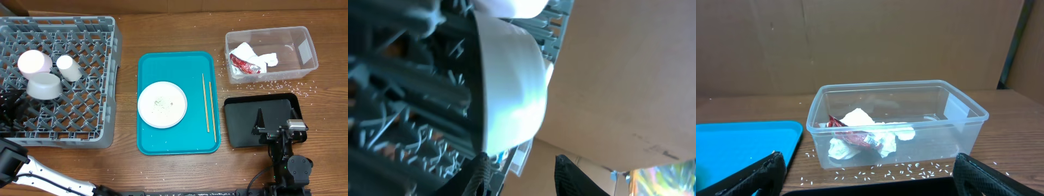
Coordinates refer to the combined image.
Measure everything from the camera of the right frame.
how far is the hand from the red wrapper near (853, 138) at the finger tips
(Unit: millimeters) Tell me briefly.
I estimate 202 millimeters.
